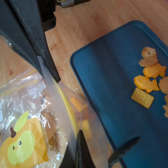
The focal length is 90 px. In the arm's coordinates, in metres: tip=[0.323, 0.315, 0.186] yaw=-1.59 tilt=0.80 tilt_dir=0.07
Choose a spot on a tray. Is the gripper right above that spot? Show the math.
Tray: at (105, 73)
Spot straight below the gripper: (82, 123)
Error right in the picture ~ 0.069 m
Error up in the picture ~ 0.132 m
Picture right, in the arm's axes = (cos(yaw), sin(yaw)) = (cos(-1.59), sin(-1.59)) = (-0.019, -1.000)
Picture up, in the arm's axes = (-sin(yaw), cos(yaw)) = (1.000, -0.019)
Move = error right * picture right + error up * picture up = 0.069 * (-0.019, -1.000) + 0.132 * (1.000, -0.019) = (0.131, -0.072) m
Target = tip + move = (0.323, 0.315) + (0.131, -0.072) = (0.454, 0.243) m
Length of the move = sqrt(0.131**2 + (-0.072)**2) = 0.149 m
Lined up (within 0.02 m)? 0.149 >= 0.02, so no
